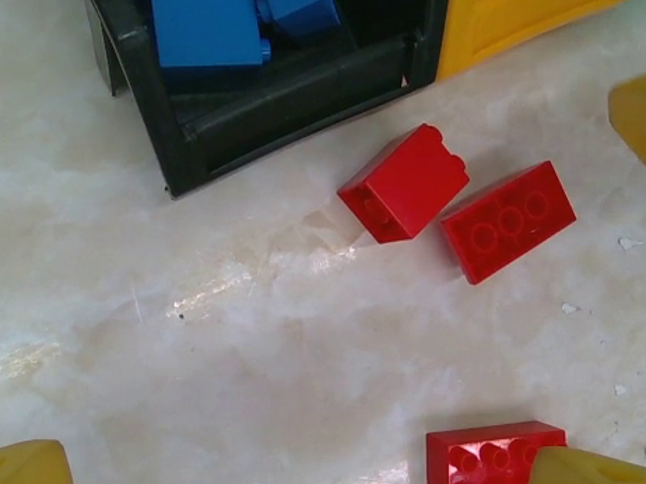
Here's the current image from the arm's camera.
Left/right offset of the red lego at (396, 196) with respect to the end effector in mm?
39 mm right
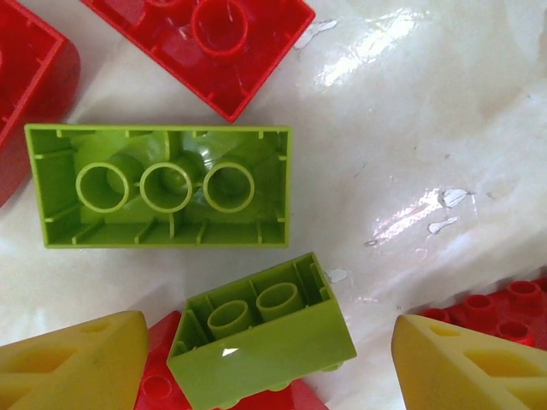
Left/right offset of the lime green lego at (158, 185) with respect to the end effector in mm?
32 mm left
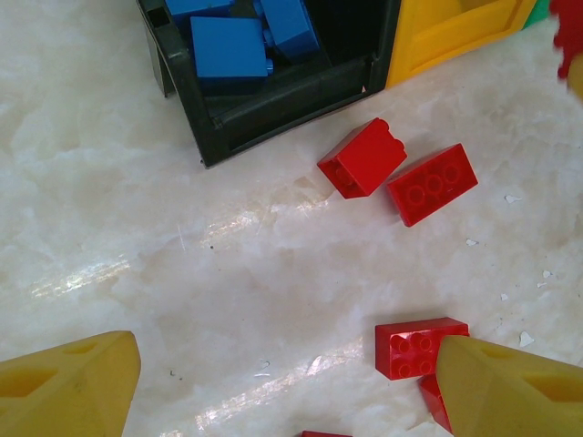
Left/right offset of the red lego at (361, 163) with respect to the end effector in mm?
44 mm right
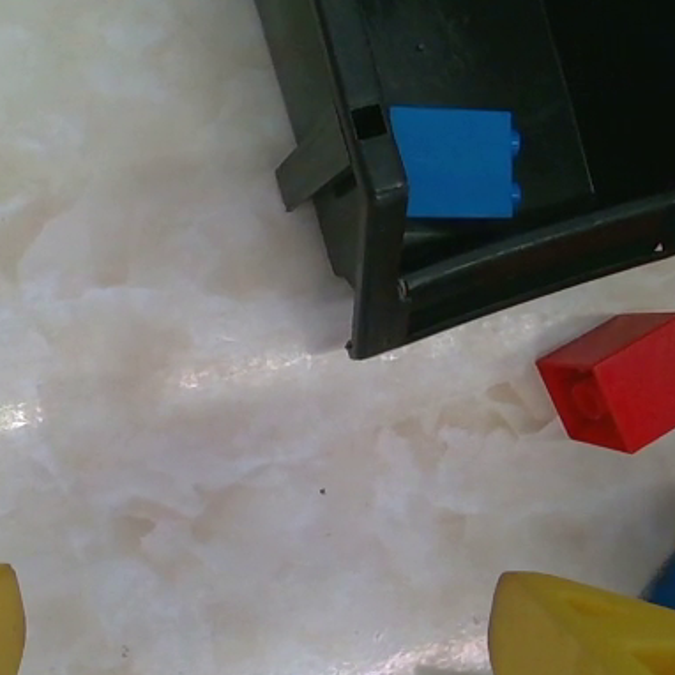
Left/right offset of the red lego at (638, 375) with respect to the end effector in mm?
120 mm right
